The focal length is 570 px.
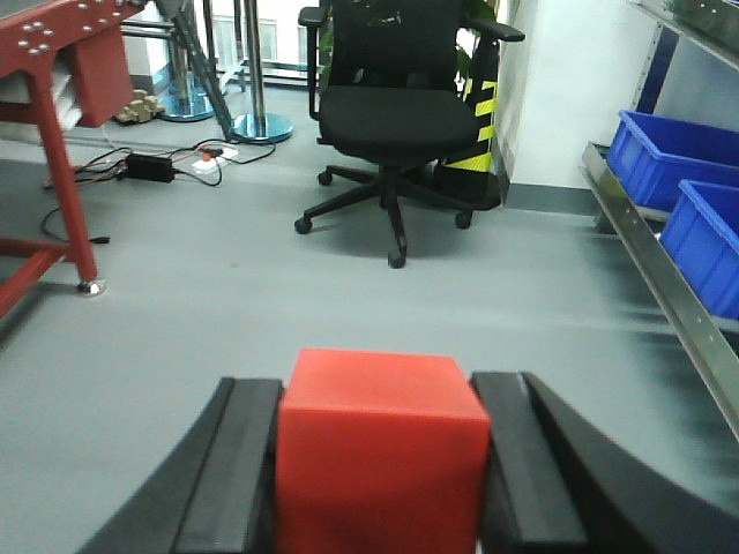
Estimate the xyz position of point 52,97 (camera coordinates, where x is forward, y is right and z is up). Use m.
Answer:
(1.367, -0.754, 0.375)

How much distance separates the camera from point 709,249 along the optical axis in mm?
1246

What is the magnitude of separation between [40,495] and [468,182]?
166.0 centimetres

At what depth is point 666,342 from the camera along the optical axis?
1.607m

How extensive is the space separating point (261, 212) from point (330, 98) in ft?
1.643

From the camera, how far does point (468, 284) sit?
177.6cm

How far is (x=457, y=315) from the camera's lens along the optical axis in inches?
65.01

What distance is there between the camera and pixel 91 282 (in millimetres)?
1630

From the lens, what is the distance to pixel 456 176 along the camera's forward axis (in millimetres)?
2195

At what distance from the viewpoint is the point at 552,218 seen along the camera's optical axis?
2136 millimetres

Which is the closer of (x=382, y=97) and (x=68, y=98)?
(x=68, y=98)

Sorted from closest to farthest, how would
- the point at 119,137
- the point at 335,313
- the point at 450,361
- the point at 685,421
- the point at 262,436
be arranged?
the point at 262,436 → the point at 450,361 → the point at 685,421 → the point at 335,313 → the point at 119,137

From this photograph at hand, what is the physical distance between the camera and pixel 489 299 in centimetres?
171.7

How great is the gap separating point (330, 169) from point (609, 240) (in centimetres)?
105.4

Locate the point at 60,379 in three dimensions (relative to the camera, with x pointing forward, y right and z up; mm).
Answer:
(1386, -746, -301)

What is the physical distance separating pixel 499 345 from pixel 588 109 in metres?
0.940

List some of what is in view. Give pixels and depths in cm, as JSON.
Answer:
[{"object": "magnetic block", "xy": [381, 450], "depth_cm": 8.8}]

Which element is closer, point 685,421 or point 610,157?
point 685,421
